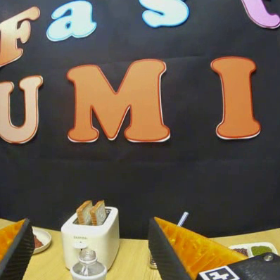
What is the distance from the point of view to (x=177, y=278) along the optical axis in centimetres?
9.0

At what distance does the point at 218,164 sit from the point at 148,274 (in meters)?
0.41

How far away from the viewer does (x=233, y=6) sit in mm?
678

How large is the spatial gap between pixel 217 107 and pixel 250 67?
0.20 m

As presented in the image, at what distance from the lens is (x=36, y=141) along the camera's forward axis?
0.80m

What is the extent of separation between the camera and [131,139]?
72.0 centimetres

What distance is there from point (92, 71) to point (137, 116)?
0.24 meters

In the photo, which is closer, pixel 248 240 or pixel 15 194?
pixel 248 240

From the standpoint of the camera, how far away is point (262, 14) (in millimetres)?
660

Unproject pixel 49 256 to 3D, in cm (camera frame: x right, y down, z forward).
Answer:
(-22.8, 37.9, 52.6)

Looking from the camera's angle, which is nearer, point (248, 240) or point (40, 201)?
point (248, 240)

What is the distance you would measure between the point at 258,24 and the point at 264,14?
0.08 m

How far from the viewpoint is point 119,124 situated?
0.73 m

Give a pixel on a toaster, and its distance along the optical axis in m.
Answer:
[90,237], 0.464 m

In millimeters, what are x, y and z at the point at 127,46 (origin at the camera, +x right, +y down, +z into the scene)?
(-31, -367, 738)

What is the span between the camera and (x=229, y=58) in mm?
675

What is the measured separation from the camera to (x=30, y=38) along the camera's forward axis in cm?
83.2

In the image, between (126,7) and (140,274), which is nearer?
(140,274)
